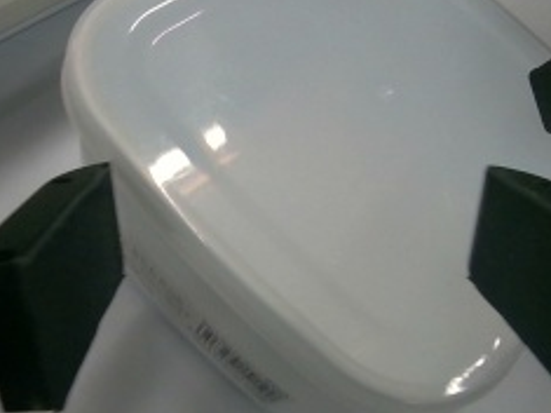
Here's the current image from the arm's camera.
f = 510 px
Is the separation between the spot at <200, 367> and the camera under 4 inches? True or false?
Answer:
false
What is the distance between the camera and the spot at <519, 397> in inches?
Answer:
Maybe 6.6 inches.
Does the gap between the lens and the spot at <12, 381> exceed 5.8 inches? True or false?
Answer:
false
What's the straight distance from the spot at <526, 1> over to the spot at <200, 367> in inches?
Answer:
My estimate is 10.9 inches.
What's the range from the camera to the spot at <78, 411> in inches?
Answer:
About 5.1 inches from the camera.
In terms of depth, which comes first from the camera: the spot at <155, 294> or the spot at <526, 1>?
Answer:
The spot at <155, 294> is nearer.
